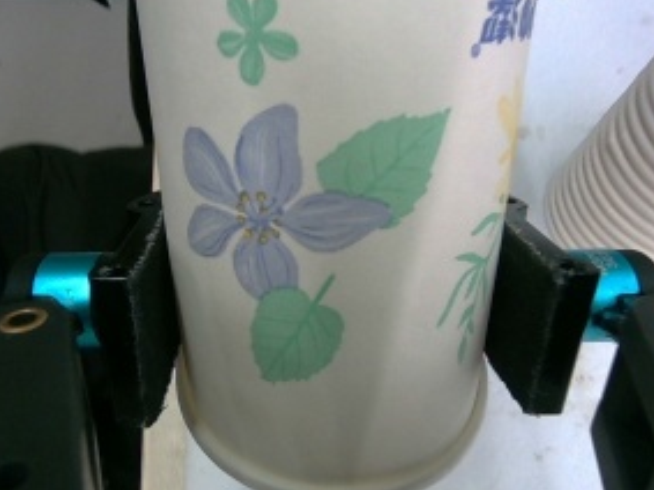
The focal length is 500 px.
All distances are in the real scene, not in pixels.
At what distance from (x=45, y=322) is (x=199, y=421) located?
39 mm

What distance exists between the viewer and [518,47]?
0.071 metres

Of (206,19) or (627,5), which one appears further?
(627,5)

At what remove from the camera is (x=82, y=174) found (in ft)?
1.107

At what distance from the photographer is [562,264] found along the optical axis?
8.4 cm

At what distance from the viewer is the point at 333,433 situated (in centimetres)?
8.4

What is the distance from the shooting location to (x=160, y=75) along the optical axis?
70mm

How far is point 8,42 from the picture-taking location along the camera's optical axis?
1.075 m

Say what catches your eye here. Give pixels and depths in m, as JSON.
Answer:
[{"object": "flowered paper cup", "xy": [310, 206], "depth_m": 0.069}]

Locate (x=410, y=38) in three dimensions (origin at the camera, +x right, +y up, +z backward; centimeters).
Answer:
(1.0, 2.5, -6.2)

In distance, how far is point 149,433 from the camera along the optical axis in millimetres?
170

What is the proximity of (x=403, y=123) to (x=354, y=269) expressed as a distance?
2.1cm

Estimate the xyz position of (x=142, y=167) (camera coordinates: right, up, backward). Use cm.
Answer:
(-13.1, 5.5, -34.6)

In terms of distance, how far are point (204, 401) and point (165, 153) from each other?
46 millimetres

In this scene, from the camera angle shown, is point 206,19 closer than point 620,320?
Yes

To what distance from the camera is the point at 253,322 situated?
7.8cm

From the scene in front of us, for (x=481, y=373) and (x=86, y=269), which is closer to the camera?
(x=86, y=269)

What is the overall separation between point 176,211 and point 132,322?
0.019 metres
